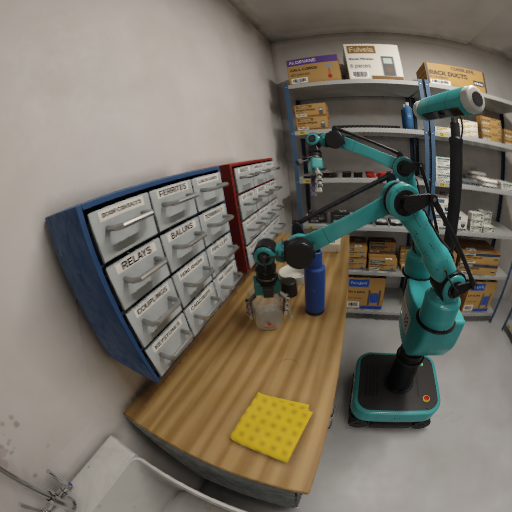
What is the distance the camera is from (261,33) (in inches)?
51.25

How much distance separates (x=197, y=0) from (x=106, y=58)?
746 mm

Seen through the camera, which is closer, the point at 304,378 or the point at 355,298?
the point at 304,378

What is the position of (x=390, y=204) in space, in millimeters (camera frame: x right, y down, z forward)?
(342, -131, 511)

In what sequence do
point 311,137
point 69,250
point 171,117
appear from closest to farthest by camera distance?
point 69,250, point 171,117, point 311,137

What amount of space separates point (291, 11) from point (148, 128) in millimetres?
1526

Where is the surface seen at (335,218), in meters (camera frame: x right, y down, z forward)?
(0.612, -0.289, 1.695)

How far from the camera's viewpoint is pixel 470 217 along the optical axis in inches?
48.07

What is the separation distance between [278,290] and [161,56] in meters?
0.916

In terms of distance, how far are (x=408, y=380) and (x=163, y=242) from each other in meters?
1.332

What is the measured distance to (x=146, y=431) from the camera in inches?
19.12

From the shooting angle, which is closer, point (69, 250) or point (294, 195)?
point (69, 250)

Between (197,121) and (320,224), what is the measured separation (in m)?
1.229

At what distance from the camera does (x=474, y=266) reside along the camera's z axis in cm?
132.3

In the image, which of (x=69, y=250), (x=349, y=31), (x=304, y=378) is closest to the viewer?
(x=69, y=250)

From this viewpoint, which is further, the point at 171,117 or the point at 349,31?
the point at 349,31

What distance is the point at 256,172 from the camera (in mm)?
833

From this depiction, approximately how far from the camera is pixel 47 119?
0.291 meters

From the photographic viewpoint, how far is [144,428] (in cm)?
46.2

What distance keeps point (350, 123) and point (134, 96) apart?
1.743 m

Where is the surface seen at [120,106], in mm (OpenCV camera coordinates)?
(-374, -412, 468)

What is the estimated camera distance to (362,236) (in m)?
2.021

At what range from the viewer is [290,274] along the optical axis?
44.88 inches
